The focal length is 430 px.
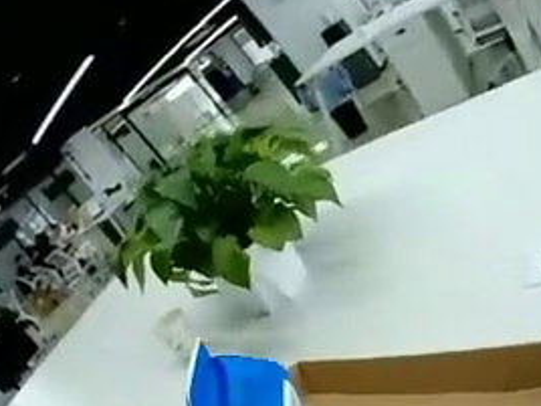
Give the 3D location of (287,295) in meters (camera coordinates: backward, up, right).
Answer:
(-0.705, -0.155, 0.031)

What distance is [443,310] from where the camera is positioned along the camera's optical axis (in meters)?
0.469

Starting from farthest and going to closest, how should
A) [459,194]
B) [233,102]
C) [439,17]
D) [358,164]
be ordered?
[233,102] → [439,17] → [358,164] → [459,194]

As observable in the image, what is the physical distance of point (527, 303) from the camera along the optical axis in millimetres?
386

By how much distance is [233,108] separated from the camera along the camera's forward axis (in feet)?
19.418

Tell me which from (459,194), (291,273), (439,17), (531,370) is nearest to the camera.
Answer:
(531,370)

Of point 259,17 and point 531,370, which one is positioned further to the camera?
point 259,17

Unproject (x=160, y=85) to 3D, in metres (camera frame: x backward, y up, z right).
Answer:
(-5.779, 1.693, -1.506)

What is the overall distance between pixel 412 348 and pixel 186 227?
34.9 centimetres

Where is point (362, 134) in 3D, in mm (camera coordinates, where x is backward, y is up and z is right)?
(-3845, 635, 852)

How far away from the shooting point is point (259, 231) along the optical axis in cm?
59.5

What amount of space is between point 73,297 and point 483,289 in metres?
5.870

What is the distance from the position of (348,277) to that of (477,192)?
0.812ft

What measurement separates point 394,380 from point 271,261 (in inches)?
13.26

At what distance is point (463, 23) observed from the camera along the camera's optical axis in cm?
264.7

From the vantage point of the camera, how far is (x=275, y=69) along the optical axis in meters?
5.722

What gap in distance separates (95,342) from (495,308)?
45.31 inches

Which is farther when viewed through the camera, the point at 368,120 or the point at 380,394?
the point at 368,120

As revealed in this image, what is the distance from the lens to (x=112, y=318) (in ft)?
4.269

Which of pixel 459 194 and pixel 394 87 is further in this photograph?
pixel 394 87

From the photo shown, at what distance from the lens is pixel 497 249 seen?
0.488 m

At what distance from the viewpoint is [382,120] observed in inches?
150.50

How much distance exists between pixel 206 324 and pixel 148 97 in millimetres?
5437
